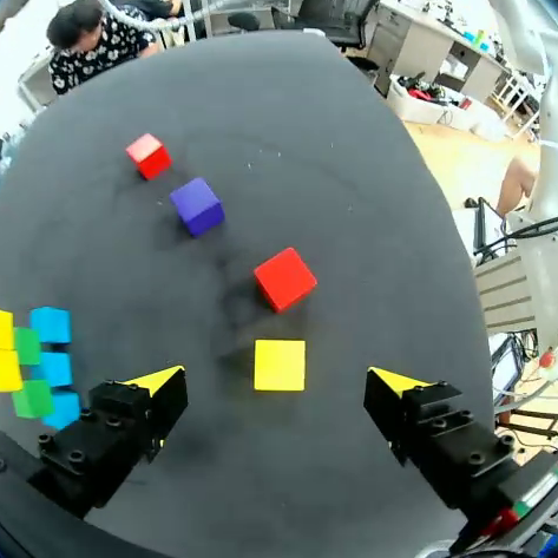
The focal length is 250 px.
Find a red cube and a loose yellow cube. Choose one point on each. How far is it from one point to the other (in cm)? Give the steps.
Red cube: pixel (286, 279), depth ≈ 15.4 cm
Loose yellow cube: pixel (279, 366), depth ≈ 14.1 cm
Offset across the image ≈ 5.2 cm
Depth offset = 15.4 − 14.1 = 1.3 cm
Straight-line distance = √(offset across the image² + depth offset²) = √(5.2² + 1.3²) = 5.4 cm
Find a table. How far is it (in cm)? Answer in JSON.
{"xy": [382, 205], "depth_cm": 20.6}
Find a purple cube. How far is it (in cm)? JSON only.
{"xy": [196, 208], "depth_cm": 16.6}
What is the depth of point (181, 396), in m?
0.10
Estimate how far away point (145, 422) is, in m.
0.06
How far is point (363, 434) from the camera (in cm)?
15.6
